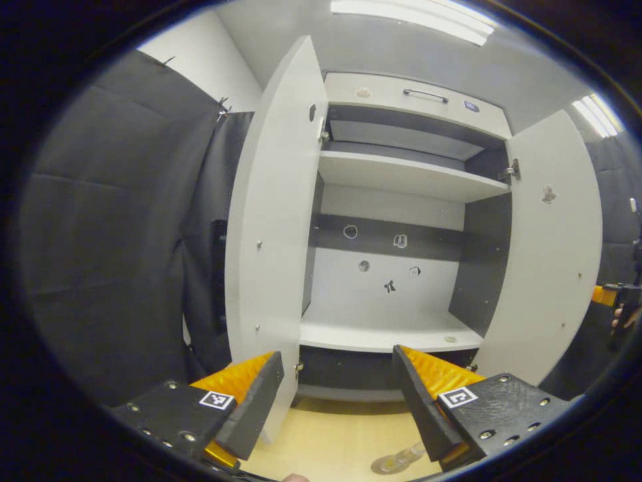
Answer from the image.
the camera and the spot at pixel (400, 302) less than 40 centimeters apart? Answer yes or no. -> no
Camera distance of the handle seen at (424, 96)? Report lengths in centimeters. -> The handle seen at (424, 96) sits about 38.1 centimeters away.
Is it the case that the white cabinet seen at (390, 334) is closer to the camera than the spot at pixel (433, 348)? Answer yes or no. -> no
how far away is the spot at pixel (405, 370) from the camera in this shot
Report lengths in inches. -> Depth: 4.0 inches.
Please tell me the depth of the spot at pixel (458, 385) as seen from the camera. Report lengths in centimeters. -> Maybe 6.8 centimeters.
